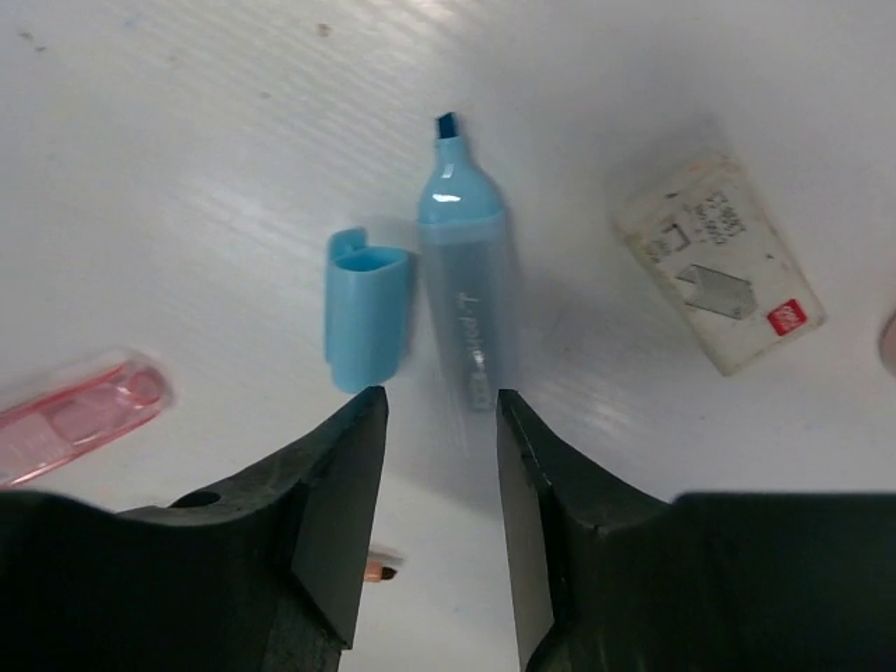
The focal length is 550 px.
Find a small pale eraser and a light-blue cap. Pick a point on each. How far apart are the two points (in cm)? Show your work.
Small pale eraser: pixel (702, 231), depth ≈ 13.6 cm
Light-blue cap: pixel (368, 279), depth ≈ 14.4 cm
Difference across the image ≈ 8.5 cm
Depth difference = 14.4 - 13.6 = 0.8 cm
Total distance = √(difference across the image² + depth difference²) = √(8.5² + 0.8²) = 8.5 cm
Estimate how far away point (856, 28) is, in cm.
12.7
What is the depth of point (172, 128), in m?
0.147
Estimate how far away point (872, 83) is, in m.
0.132
